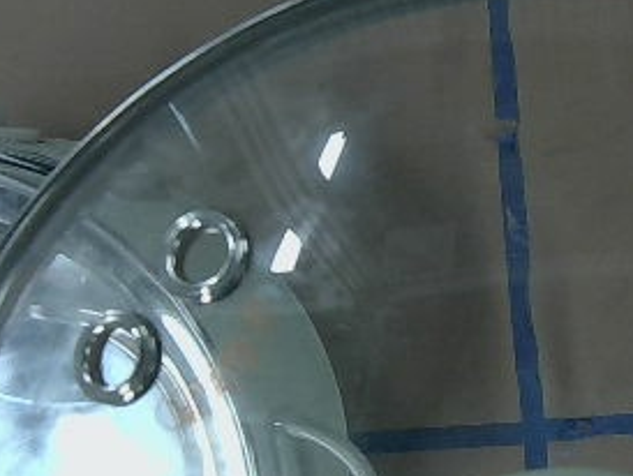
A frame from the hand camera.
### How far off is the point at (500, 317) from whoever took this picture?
Approximately 44.6 cm.

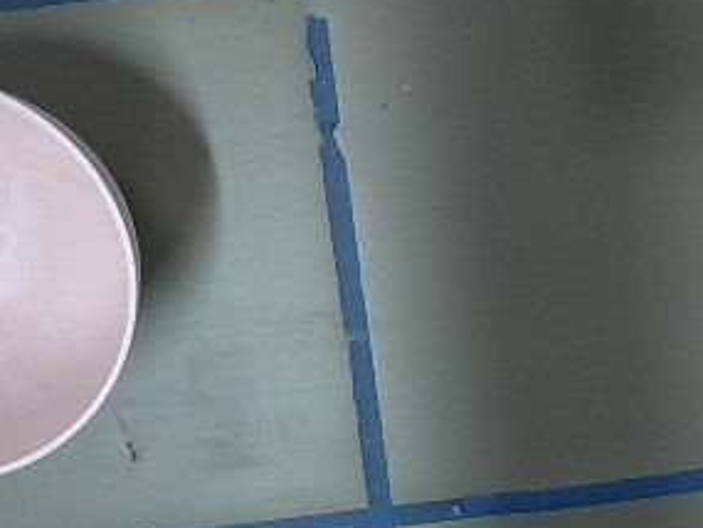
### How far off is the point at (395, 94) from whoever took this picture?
Approximately 45.8 cm.

